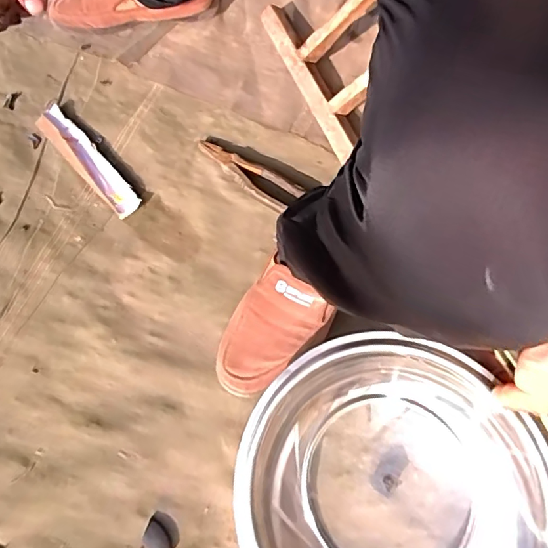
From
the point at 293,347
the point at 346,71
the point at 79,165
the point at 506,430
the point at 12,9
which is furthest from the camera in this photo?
the point at 346,71

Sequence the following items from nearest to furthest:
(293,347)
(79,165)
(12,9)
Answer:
(12,9) < (293,347) < (79,165)

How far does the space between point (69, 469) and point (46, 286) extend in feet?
0.633

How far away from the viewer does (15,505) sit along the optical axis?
1.770 feet

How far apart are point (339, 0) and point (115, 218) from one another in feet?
1.686

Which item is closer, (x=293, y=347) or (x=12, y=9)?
(x=12, y=9)

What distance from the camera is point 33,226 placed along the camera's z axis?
62.2 centimetres

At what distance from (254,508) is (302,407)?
9.7 centimetres

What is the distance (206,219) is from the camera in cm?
63.3

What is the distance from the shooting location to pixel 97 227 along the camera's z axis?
0.613 metres

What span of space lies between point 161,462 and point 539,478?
360 millimetres

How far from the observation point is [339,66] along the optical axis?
723mm

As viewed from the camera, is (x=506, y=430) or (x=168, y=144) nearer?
(x=506, y=430)

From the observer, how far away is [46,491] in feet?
1.786

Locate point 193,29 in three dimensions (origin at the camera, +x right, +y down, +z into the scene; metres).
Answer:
(-0.126, -0.386, 0.717)

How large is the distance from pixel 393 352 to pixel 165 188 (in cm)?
33.5

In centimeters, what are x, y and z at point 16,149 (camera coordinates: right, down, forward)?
(-35.0, -17.4, 64.5)

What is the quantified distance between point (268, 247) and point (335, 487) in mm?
265

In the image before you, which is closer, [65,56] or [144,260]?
[144,260]

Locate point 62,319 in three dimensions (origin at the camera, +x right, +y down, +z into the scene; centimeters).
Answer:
(-24.4, 4.5, 58.9)

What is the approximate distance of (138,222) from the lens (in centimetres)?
62.2

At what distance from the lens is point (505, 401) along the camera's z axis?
1.579 feet

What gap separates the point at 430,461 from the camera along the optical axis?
22.46 inches
